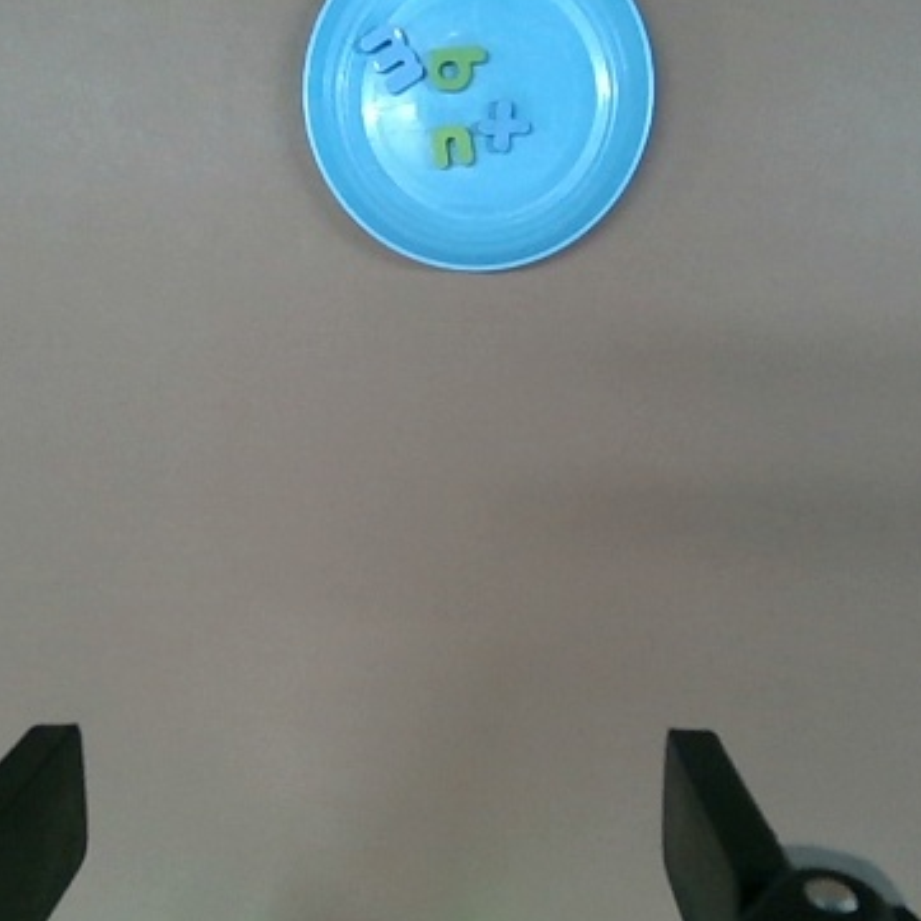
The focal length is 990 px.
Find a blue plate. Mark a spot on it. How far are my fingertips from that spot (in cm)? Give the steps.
Where the fingertips would meet: pixel (373, 785), depth ~ 16.4 cm
Blue plate: pixel (482, 59), depth ~ 57.2 cm
Forward = object depth - fingertip depth = 57.2 - 16.4 = 40.8 cm
Right of the fingertips ~ 3.7 cm
Down from the fingertips ~ -26.7 cm
Distance = sqrt(forward**2 + right**2 + down**2) = sqrt(40.8**2 + 3.7**2 + (-26.7)**2) = 48.9 cm
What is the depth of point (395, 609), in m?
0.651
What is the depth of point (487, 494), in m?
0.633
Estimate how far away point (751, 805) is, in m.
0.127
